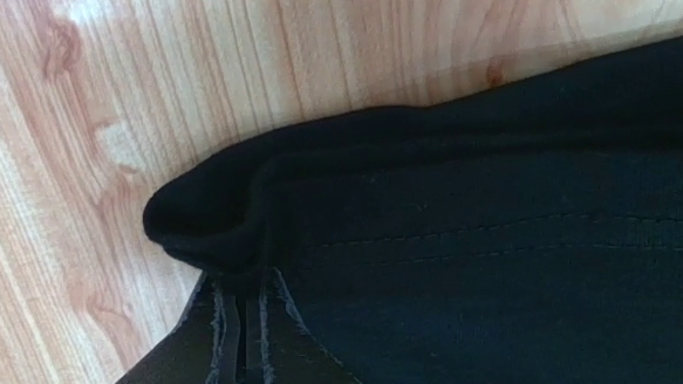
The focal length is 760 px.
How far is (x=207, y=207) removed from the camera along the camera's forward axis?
13.8cm

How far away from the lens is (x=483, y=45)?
0.439 ft

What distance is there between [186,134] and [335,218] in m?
0.031

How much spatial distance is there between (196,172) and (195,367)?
0.173 ft

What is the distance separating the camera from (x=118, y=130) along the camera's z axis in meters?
0.134

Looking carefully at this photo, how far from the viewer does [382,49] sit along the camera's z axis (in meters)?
0.133

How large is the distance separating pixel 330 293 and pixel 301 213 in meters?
0.017

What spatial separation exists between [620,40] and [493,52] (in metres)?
0.021

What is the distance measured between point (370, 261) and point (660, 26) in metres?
0.064

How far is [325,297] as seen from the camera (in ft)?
0.476

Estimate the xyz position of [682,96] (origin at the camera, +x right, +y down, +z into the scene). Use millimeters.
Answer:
(57, -16, 137)

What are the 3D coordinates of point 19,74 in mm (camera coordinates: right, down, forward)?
(-57, -21, 128)

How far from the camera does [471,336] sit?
15.1 cm

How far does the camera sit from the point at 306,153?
0.136 m

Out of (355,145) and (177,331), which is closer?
(177,331)

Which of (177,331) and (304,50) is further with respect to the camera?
(304,50)

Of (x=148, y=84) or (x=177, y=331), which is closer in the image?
(x=177, y=331)

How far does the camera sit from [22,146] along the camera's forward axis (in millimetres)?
134

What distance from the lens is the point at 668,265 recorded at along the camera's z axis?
5.78 inches

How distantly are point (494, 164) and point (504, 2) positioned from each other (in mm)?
27

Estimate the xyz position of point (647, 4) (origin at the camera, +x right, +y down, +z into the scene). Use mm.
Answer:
(50, -31, 133)
